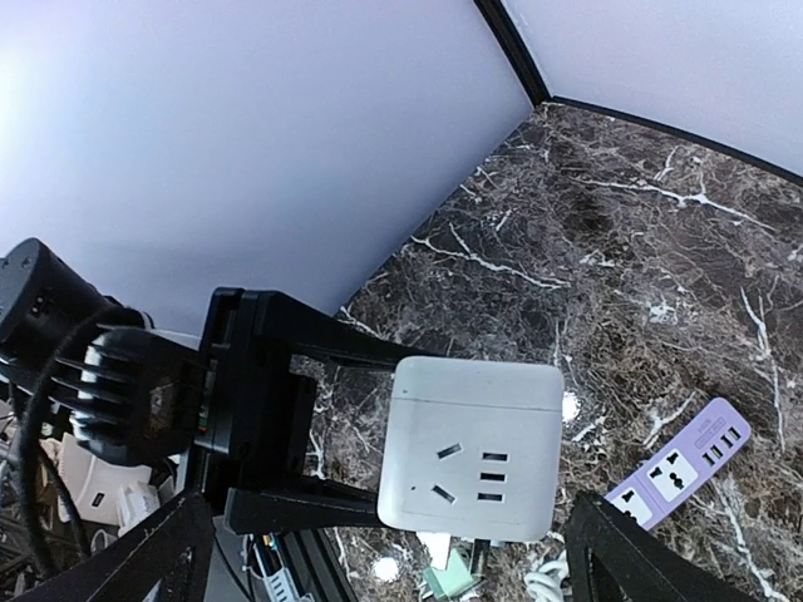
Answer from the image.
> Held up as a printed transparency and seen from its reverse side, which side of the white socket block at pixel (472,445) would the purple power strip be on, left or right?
Left
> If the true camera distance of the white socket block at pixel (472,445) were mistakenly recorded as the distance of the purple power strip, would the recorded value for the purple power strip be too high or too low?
Too low
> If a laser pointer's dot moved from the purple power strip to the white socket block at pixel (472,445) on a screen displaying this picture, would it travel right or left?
Left
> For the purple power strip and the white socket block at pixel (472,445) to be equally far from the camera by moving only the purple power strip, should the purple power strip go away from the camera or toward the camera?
Toward the camera
